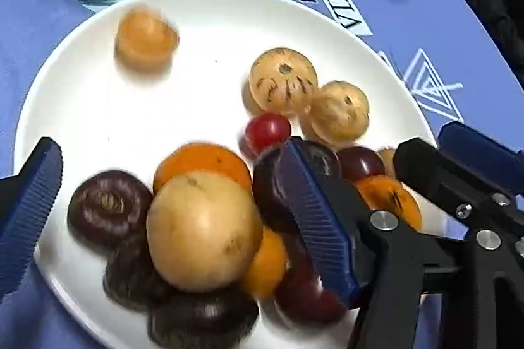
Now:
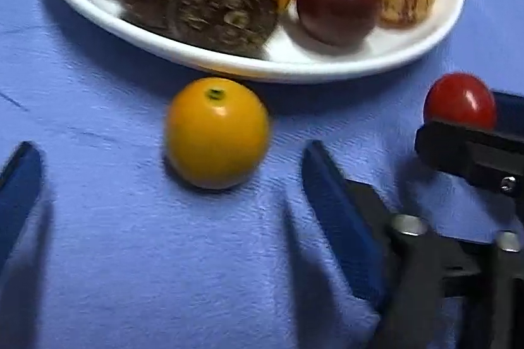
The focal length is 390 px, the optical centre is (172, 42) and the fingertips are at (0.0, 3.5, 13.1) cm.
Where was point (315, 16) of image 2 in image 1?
[289, 310]
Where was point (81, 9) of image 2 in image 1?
[57, 291]
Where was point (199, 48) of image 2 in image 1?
out of view
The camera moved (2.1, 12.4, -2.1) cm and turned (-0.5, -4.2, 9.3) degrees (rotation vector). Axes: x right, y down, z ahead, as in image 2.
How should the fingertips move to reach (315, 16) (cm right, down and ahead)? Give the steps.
Match in image 1: (289, 310)
Lens distortion: too large to triangulate
Depth by eye: about 15.7 cm
Right of the camera: about 6.1 cm
Down from the camera: about -1.1 cm
From the fingertips = (right, down, depth) - fingertips = (6.1, -1.1, 15.7) - (0.0, 3.5, 13.1) = (6.1, -4.6, 2.6) cm
Would the fingertips close on that exact spot? no
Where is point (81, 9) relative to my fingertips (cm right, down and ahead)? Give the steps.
Match in image 1: (57, 291)
Lens distortion: too large to triangulate
Depth by eye: about 15.0 cm
Right of the camera = (x - centre x) * depth / focal length = (81 - 172) * 15.0 / 390 = -3.5 cm
Down from the camera = (y - centre y) * depth / focal length = (9 - 42) * 15.0 / 390 = -1.3 cm
From the fingertips = (right, down, depth) - fingertips = (-3.5, -1.3, 15.0) - (0.0, 3.5, 13.1) = (-3.5, -4.8, 1.9) cm
Would the fingertips close on that exact spot? no
